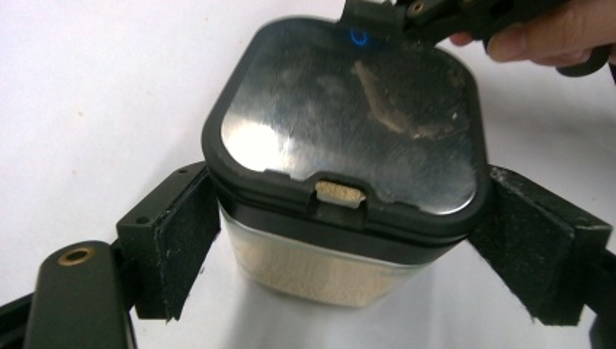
Query: Please tell me the depth of the container as seen from the camera. Tell me briefly.
Result: The container appears at a camera distance of 88 millimeters.
Query: The container: how wide? Tell me briefly.
Result: The physical width of the container comes out to 74 millimeters.
